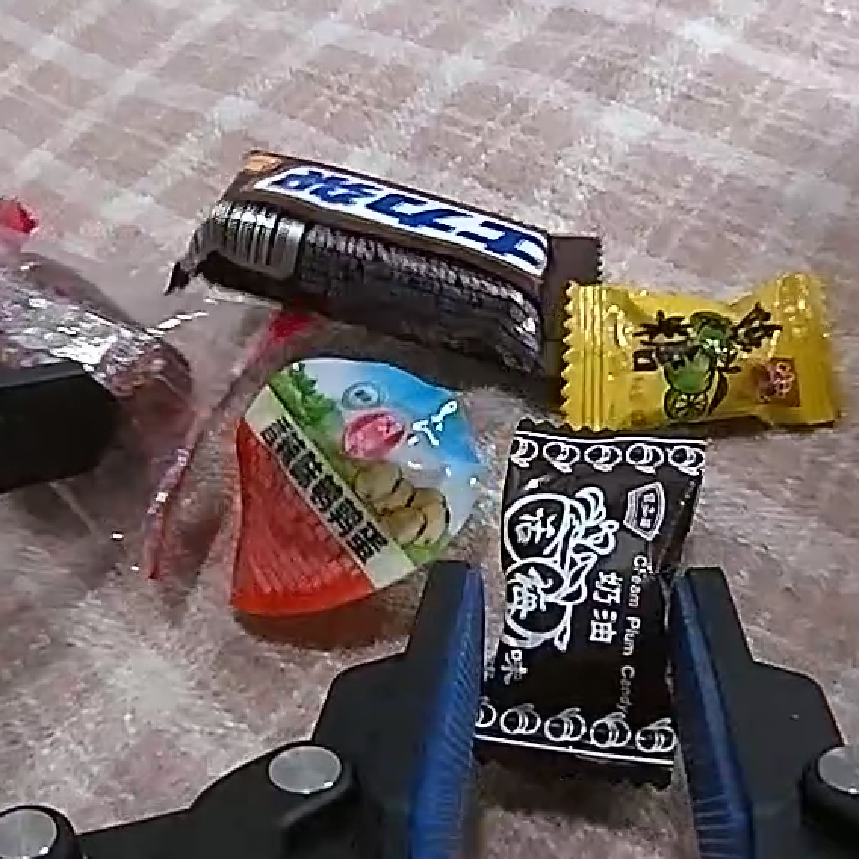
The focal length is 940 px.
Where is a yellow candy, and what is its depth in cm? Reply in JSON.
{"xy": [697, 356], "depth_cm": 15.7}
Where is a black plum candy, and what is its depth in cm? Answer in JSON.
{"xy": [584, 613], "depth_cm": 11.8}
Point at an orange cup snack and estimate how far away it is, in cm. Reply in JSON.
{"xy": [350, 507], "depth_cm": 13.6}
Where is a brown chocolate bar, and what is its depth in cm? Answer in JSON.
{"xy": [395, 265], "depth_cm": 15.4}
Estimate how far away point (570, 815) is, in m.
0.121
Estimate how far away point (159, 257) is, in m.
0.198
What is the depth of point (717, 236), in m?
0.186
